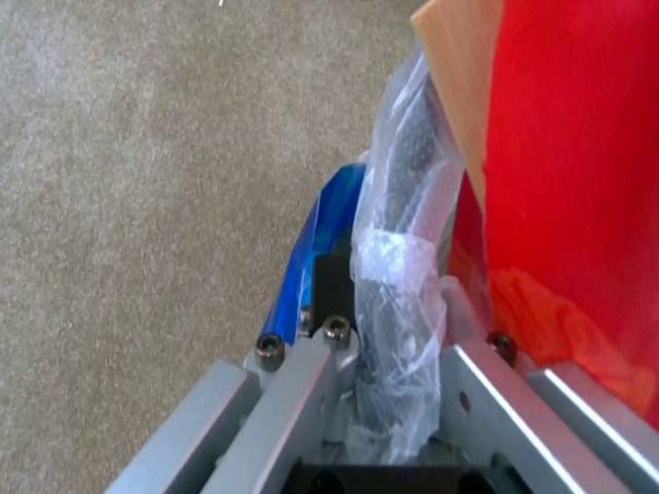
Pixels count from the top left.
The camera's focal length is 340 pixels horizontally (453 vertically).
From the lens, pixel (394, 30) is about 21.7 inches away.
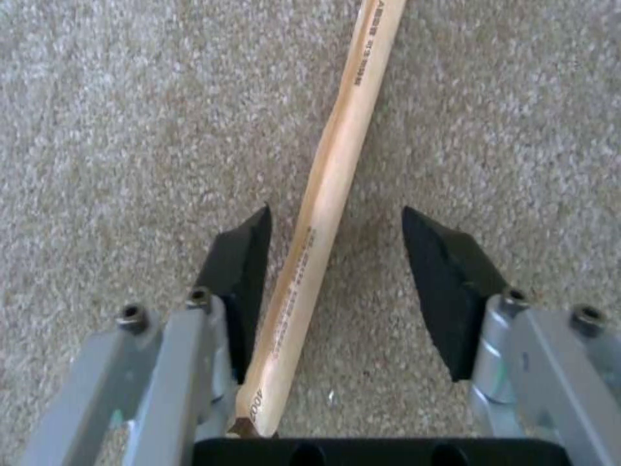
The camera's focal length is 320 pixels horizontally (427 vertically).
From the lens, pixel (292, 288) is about 5.2 inches away.
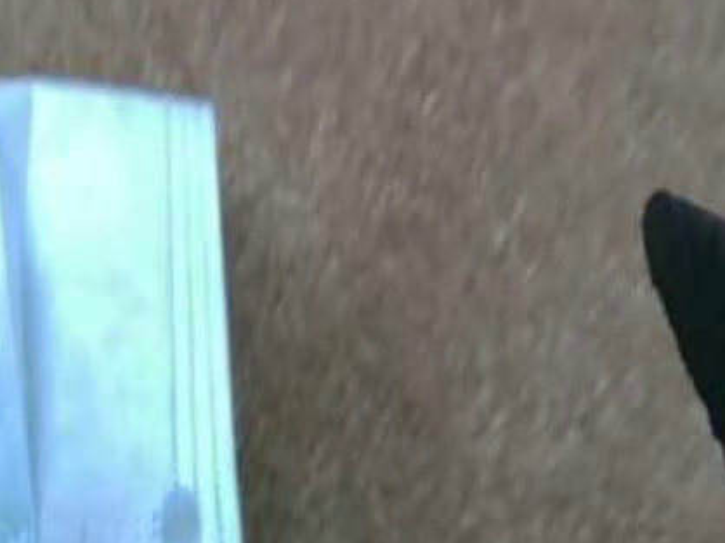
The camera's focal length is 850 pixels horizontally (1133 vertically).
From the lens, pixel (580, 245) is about 7.7 inches away.
